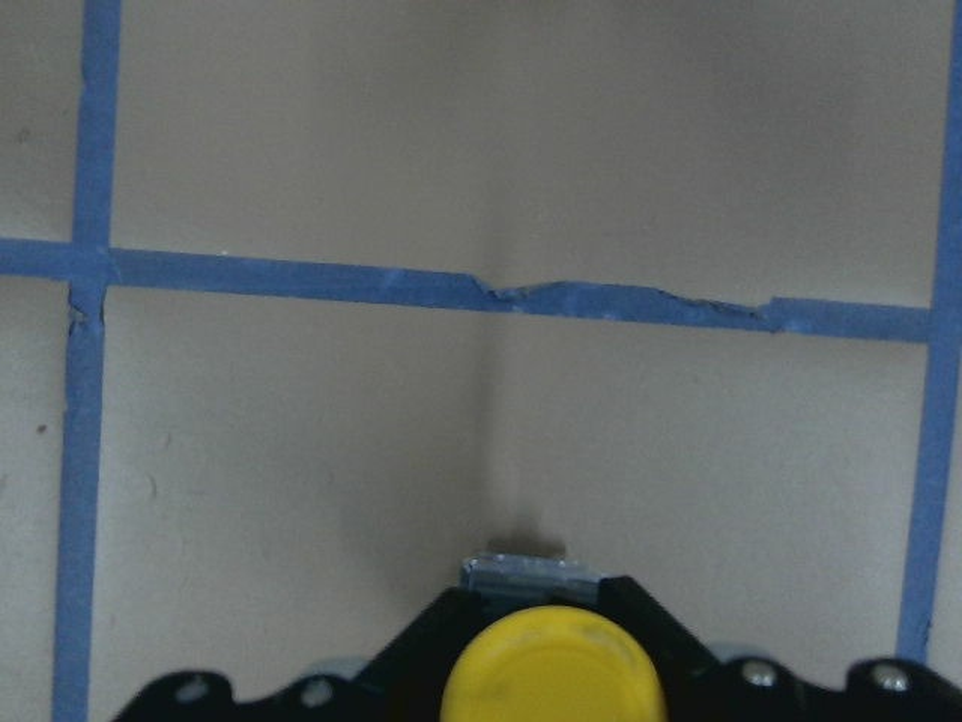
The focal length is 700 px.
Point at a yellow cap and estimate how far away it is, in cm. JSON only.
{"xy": [555, 673], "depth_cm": 12.0}
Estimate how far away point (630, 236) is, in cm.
19.3
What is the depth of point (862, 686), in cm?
10.5
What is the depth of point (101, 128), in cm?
18.8
